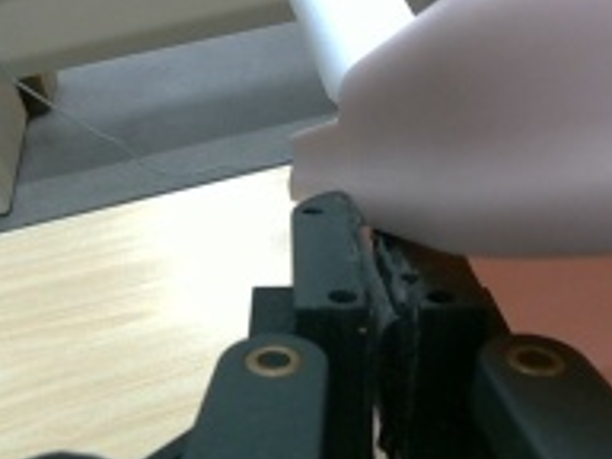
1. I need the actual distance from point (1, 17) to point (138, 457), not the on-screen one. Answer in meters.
Approximately 1.36 meters.
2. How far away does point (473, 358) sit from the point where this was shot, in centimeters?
Approximately 8 centimeters.
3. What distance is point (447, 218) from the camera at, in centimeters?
Approximately 9 centimeters.
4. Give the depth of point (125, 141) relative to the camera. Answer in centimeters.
Approximately 188 centimeters.
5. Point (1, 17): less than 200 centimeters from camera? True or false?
True.
